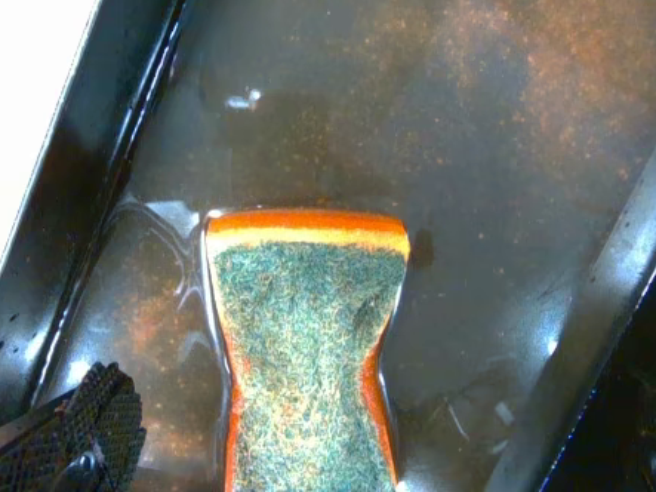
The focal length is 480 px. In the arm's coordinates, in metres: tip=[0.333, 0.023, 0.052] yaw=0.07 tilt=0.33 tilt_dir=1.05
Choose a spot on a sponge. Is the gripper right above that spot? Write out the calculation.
Sponge: pixel (302, 328)
Going straight down, the gripper lands at: (347, 328)
Gap right in the image ≈ -0.012 m
Gap up in the image ≈ 0.000 m
Image right, in the arm's axes = (cos(yaw), sin(yaw)) = (cos(0.07), sin(0.07)) = (0.998, 0.070)
Image up, in the arm's axes = (-sin(yaw), cos(yaw)) = (-0.070, 0.998)
Move = gap right · image right + gap up · image up = -0.012 · (0.998, 0.070) + 0.000 · (-0.070, 0.998) = (-0.012, -0.001) m
Goal = tip + move = (0.333, 0.023) + (-0.012, -0.001) = (0.321, 0.022) m
Length of the move = √((-0.012)² + (-0.001)²) = 0.012 m
Lined up (within 0.02 m)? 0.012 < 0.02, so yes
